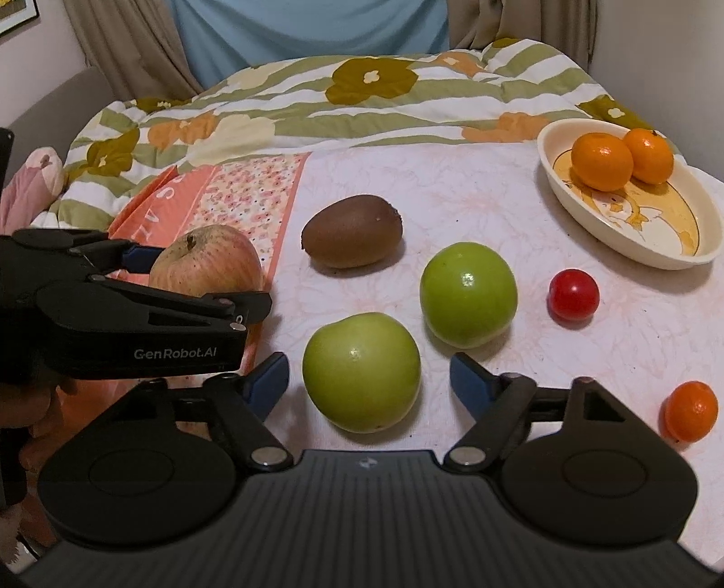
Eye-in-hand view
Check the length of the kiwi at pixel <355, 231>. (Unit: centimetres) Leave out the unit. 6.7
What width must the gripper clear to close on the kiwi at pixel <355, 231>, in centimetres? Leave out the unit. 4.6
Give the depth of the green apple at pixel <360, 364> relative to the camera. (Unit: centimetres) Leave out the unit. 11.6
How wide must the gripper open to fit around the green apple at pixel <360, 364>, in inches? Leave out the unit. 1.8
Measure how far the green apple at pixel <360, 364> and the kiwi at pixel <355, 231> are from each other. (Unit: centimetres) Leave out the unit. 10.9
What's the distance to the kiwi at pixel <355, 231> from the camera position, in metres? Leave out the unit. 0.208
